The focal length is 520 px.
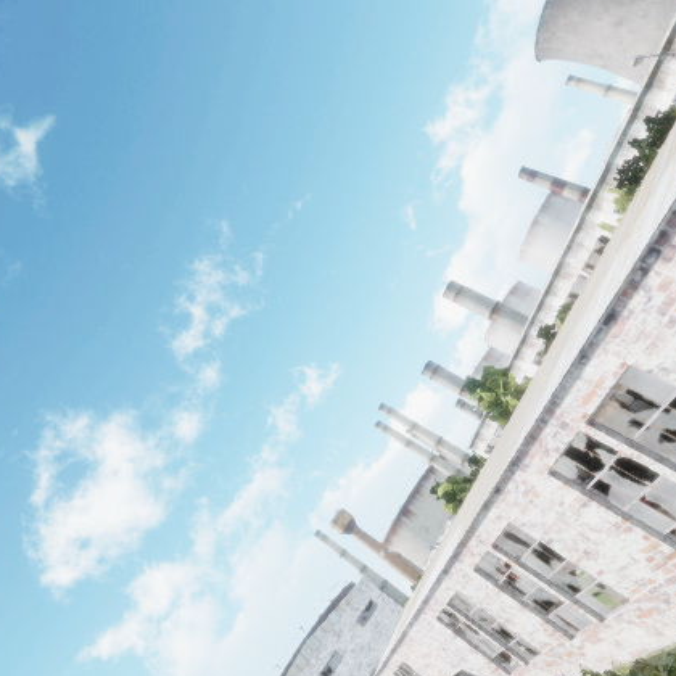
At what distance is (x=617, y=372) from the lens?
29.0 ft

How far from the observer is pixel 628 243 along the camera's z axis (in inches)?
365

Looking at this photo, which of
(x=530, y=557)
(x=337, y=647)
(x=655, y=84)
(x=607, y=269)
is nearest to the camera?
(x=607, y=269)

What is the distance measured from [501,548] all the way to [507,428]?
15.7 ft

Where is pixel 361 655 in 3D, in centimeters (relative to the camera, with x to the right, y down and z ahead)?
(222, 3267, 5134)

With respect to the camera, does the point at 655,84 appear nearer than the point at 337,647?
Yes

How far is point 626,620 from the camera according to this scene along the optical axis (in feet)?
41.4

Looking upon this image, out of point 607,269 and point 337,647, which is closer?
point 607,269

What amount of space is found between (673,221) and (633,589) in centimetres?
899

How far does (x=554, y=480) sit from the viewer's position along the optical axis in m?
11.3

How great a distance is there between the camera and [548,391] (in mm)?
10598

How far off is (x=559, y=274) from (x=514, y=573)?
25.5 meters

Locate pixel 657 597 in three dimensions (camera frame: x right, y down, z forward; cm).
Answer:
(701, 578, 1147)

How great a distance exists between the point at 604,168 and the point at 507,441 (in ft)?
105

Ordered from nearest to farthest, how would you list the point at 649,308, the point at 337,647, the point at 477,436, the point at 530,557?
the point at 649,308, the point at 530,557, the point at 337,647, the point at 477,436

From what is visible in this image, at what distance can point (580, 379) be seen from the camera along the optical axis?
937 centimetres

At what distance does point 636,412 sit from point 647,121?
13.6 meters

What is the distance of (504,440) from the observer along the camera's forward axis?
16.9 m

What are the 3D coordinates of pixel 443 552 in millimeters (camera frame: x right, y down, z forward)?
(4233, 8859, 20890)

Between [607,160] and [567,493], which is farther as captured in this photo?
[607,160]

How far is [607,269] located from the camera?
10.7 metres

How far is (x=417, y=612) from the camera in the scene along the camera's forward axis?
20859 millimetres

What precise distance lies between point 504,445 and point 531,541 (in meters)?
17.4
